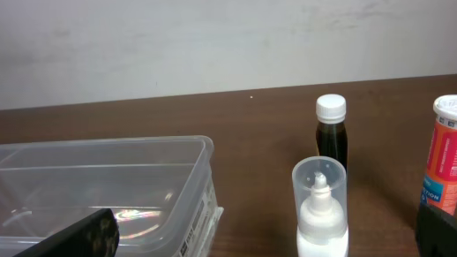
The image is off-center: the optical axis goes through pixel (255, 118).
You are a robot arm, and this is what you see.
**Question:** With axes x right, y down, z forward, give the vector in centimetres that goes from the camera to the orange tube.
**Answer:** (15.4, 2.9, 22.1)

